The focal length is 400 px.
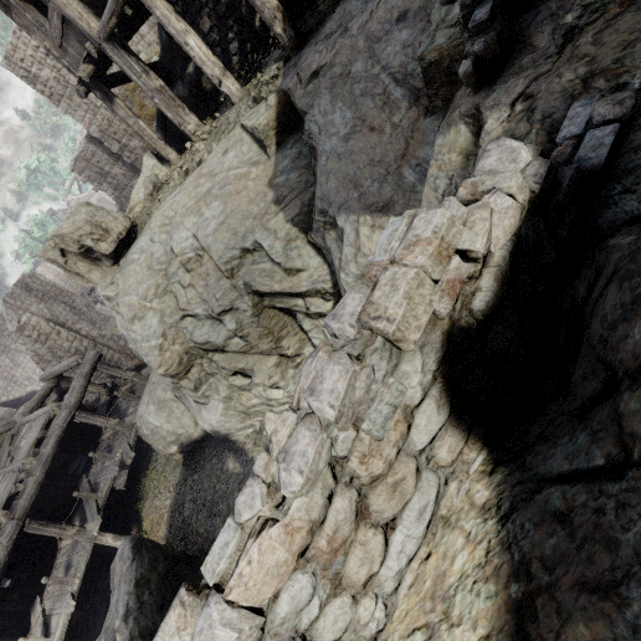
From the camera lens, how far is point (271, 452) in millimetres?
1182

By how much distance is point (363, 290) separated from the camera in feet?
4.23

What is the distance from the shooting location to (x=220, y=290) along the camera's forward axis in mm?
9085

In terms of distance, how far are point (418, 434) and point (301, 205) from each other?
7023 millimetres

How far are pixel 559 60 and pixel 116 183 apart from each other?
31.9 m

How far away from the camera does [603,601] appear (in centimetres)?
103

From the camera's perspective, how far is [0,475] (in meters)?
13.6

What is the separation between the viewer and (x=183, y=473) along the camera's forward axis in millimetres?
14653

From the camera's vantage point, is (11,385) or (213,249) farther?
(11,385)

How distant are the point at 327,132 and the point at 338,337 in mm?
5848

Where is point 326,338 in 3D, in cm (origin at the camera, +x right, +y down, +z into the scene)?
(13, 41, 848)

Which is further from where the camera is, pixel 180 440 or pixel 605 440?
pixel 180 440

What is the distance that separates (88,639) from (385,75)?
18.7 metres

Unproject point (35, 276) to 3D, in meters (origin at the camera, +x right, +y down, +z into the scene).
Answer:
(-22.45, -3.35, 32.04)

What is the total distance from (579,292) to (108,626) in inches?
438

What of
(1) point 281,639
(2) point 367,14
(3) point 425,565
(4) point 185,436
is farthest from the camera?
(4) point 185,436

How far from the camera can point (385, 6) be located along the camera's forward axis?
5.32 metres

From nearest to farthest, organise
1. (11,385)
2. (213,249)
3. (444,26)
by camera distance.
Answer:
(444,26), (213,249), (11,385)

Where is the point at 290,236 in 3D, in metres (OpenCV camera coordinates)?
(-0.58, -1.60, 7.86)

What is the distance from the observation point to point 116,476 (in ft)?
49.6

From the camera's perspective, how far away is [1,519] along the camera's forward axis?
11.9 meters

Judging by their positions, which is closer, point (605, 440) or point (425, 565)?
point (605, 440)

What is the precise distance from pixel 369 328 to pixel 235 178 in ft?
28.0
